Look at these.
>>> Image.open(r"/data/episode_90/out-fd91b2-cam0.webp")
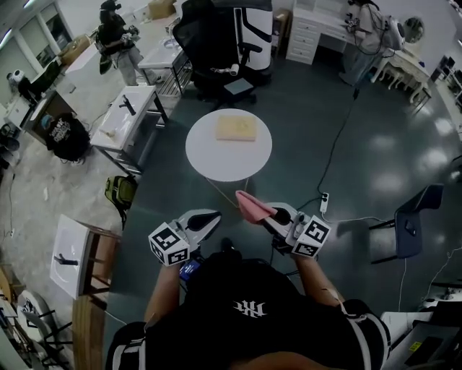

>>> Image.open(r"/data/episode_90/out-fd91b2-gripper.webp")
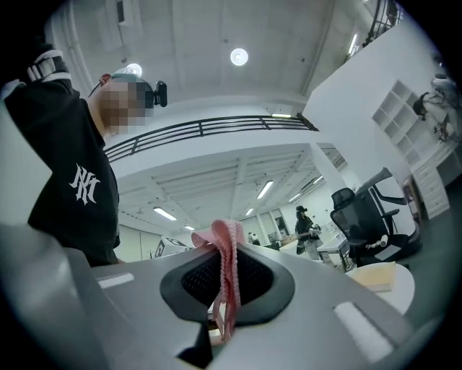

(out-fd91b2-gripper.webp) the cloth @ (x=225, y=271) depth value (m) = 0.09
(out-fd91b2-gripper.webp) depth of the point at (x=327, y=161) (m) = 1.80
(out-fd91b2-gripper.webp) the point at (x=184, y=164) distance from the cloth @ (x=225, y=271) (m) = 1.84
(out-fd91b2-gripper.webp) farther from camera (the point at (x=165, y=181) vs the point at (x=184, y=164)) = point at (x=165, y=181)
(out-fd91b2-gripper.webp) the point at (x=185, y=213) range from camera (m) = 3.87
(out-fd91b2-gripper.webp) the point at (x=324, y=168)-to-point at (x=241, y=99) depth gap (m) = 1.35
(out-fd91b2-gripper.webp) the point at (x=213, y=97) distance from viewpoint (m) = 2.91
